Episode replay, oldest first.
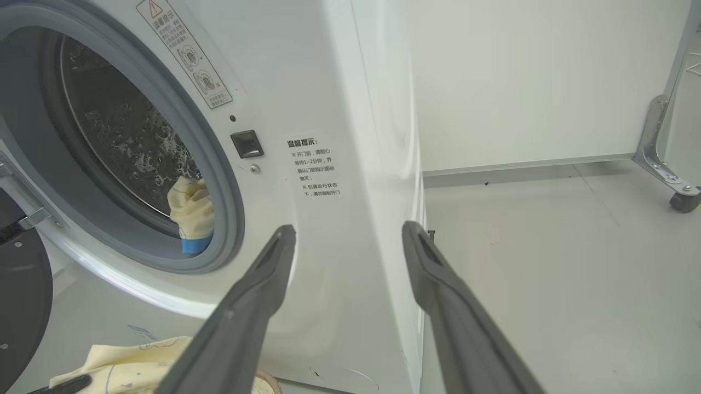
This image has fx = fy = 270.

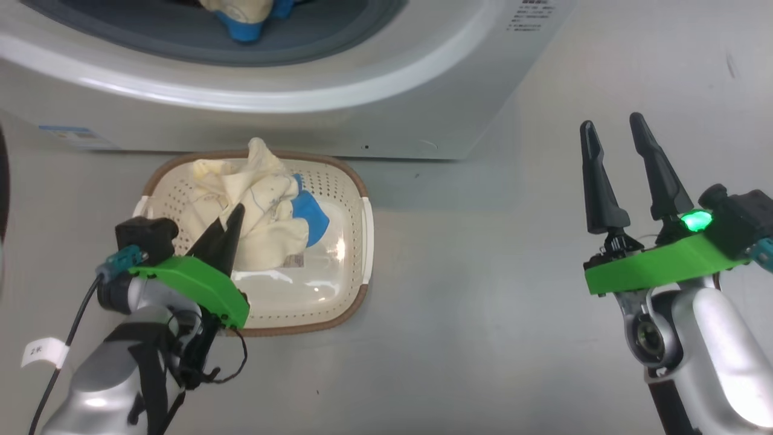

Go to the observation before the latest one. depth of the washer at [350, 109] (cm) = 16.9
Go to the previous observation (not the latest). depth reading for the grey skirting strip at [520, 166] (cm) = 79.9
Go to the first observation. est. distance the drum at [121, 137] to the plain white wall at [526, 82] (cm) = 86.6
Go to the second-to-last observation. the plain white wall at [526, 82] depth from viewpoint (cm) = 66.3
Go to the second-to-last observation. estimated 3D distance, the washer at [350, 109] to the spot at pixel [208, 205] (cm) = 28.9
